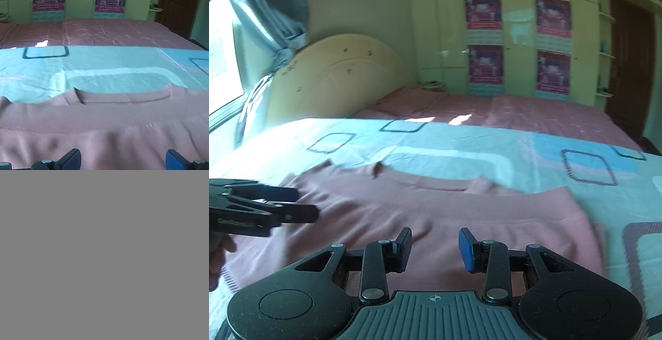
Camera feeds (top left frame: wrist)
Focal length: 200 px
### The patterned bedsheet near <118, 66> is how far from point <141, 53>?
10.7 centimetres

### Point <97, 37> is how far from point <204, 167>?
126.5 centimetres

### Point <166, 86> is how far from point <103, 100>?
13.0 centimetres

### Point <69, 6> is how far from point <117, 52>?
204.6 centimetres

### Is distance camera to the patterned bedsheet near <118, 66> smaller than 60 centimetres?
yes

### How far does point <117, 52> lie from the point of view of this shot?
48.1 centimetres

